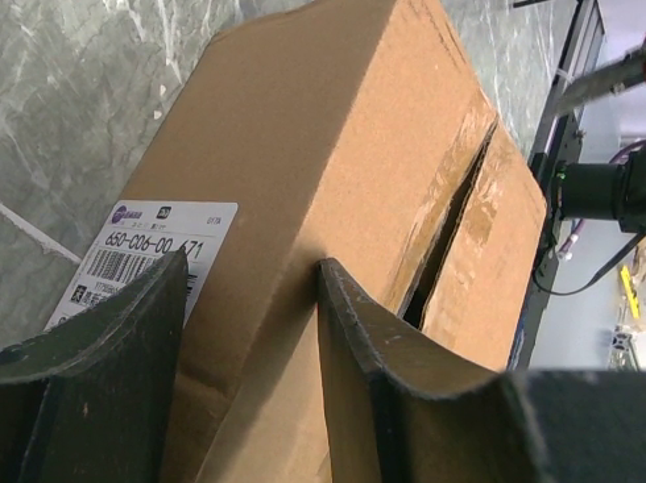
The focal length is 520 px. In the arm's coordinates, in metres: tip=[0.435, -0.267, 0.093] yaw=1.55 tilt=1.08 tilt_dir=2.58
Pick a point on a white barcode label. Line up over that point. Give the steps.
White barcode label: pixel (144, 229)
Going straight down, the gripper lands at: (249, 267)
Error right in the picture ≈ -0.003 m
Error up in the picture ≈ 0.008 m
Picture right, in the arm's axes = (cos(yaw), sin(yaw)) = (cos(1.55), sin(1.55)) = (0.021, 1.000)
Picture up, in the arm's axes = (-sin(yaw), cos(yaw)) = (-1.000, 0.021)
Move = error right × picture right + error up × picture up = -0.003 × (0.021, 1.000) + 0.008 × (-1.000, 0.021) = (-0.008, -0.003) m
New position = tip + move = (0.435, -0.267) + (-0.008, -0.003) = (0.427, -0.270) m
Length of the move = √((-0.008)² + (-0.003)²) = 0.009 m
Already lined up (within 0.02 m)? 0.009 < 0.02, so yes
